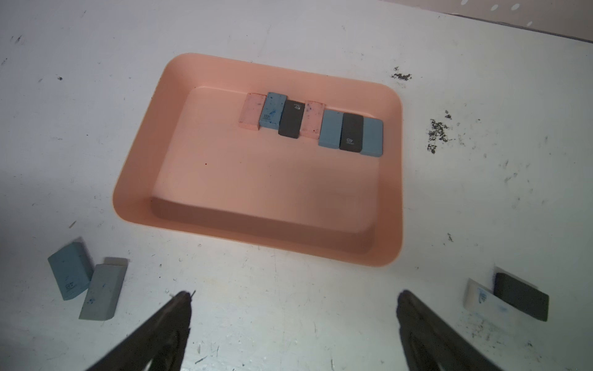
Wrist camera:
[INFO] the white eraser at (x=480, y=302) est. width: 2.4 centimetres
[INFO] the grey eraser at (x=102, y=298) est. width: 2.8 centimetres
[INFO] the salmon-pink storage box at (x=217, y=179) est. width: 18.8 centimetres
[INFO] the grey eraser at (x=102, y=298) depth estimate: 19.4 centimetres
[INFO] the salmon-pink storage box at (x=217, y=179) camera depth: 24.0 centimetres
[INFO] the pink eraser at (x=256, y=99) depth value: 26.3 centimetres
